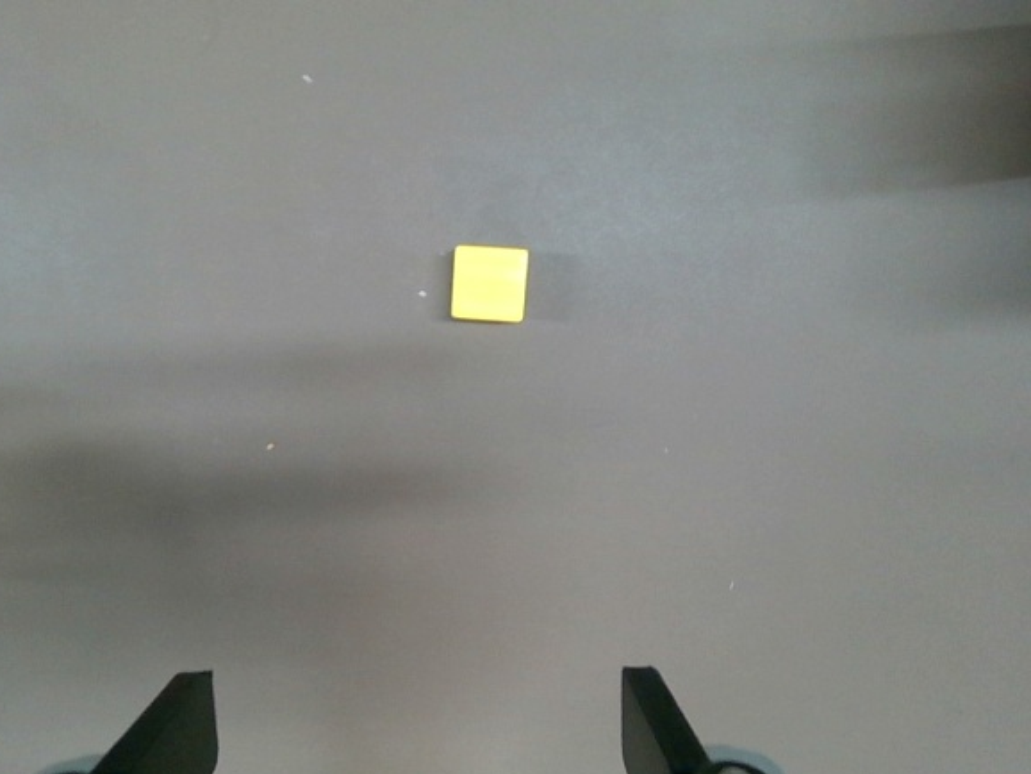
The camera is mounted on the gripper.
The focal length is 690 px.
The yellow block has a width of 1.9in.
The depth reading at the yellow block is 18.6in.
